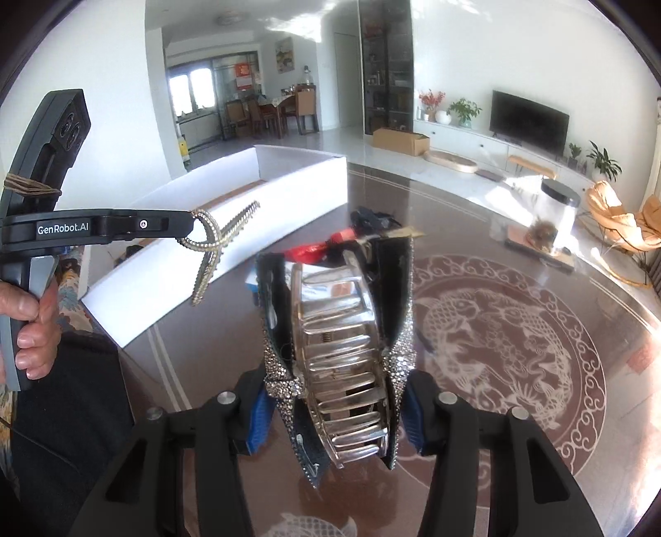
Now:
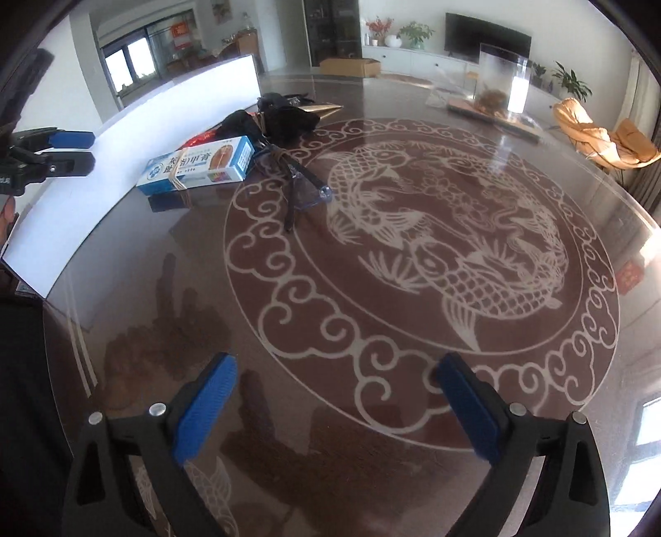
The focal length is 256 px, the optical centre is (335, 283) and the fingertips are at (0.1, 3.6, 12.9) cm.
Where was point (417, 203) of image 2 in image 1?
[482, 356]
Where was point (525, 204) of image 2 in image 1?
[552, 349]
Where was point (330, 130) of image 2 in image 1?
[418, 267]
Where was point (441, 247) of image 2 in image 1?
[493, 391]
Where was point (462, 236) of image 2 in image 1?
[506, 382]
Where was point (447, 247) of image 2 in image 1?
[496, 391]
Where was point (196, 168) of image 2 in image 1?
[316, 292]
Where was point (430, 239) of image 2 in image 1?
[487, 386]
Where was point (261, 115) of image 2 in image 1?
[369, 247]
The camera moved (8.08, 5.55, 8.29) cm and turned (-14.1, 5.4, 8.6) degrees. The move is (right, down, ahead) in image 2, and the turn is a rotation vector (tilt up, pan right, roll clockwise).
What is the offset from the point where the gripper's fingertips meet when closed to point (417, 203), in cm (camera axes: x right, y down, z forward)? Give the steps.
In image 1: (482, 356)
Lens distortion: too large to triangulate
Depth ≈ 17.9 cm
Right of the camera ≈ 6.1 cm
Down from the camera ≈ -6.1 cm
From the fingertips = (right, down, depth) - fingertips = (6.1, -6.1, 17.9) - (0.1, 3.6, 12.9) = (6.0, -9.7, 5.0) cm
Between the fingers? no
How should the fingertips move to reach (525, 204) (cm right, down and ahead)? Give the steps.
In image 1: (552, 349)
Lens distortion: too large to triangulate
Depth ≈ 17.7 cm
Right of the camera ≈ 17.4 cm
Down from the camera ≈ -7.3 cm
From the fingertips = (right, down, depth) - fingertips = (17.4, -7.3, 17.7) - (0.1, 3.6, 12.9) = (17.3, -10.9, 4.8) cm
Between the fingers? no
